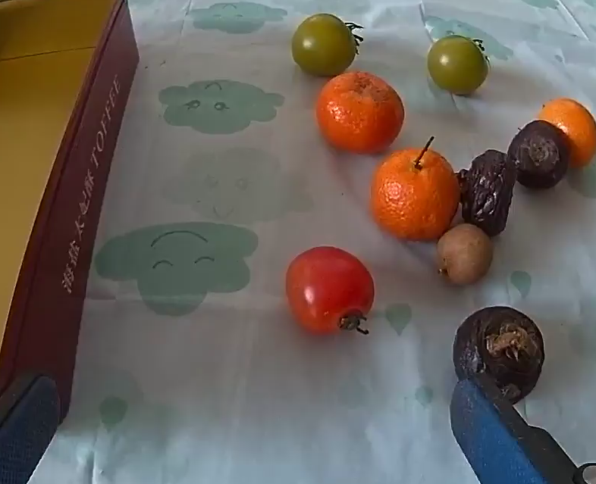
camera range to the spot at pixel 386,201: 187 mm.
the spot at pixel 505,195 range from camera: 182 mm.
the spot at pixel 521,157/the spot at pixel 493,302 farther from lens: The spot at pixel 521,157.
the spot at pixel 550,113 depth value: 221 mm.
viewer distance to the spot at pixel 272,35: 281 mm.
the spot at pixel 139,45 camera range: 278 mm.
